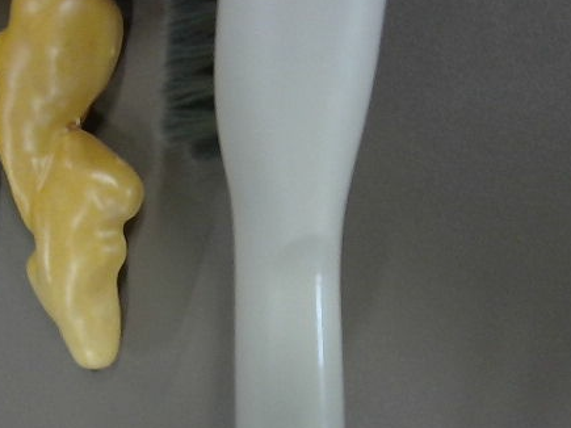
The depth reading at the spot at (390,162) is 20.0 cm.
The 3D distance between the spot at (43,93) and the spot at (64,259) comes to 5.8 cm.
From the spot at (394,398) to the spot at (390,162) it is 8.0 cm.
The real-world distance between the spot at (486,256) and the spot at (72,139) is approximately 14.3 cm.
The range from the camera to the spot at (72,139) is 20.8 cm.
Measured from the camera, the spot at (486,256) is 19.7 cm away.
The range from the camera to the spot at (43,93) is 20.4 cm.
